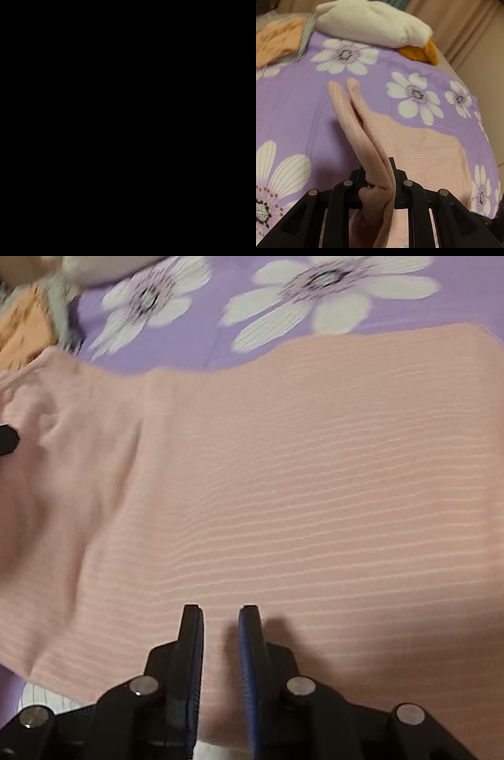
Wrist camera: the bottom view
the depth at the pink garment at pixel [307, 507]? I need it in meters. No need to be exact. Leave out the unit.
0.16

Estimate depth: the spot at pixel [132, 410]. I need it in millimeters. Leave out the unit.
260

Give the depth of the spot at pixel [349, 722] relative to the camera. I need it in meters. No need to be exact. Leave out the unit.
0.06

